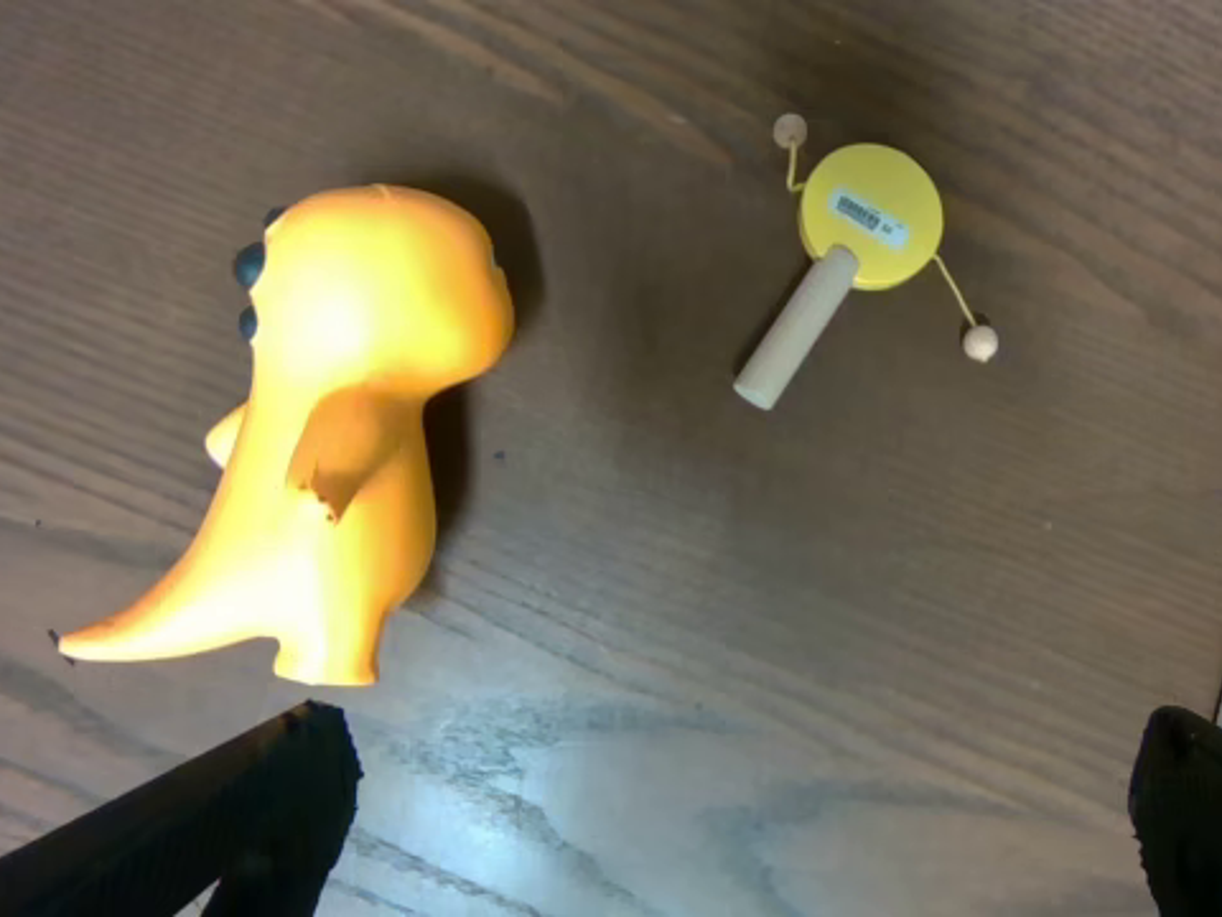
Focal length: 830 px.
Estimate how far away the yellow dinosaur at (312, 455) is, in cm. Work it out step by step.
Real size ≈ 13.0 cm
Opposite edges: (225, 642), (434, 198)
Size in the image = √((434 − 225)² + (642 − 198)²) = 491 px
Distance from the camera = focal length × real size ÷ size in the image = 830 × 13.0 ÷ 491 = 22.0 cm
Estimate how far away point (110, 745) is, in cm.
25.9
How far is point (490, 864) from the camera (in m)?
0.270
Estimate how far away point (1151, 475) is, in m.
0.299
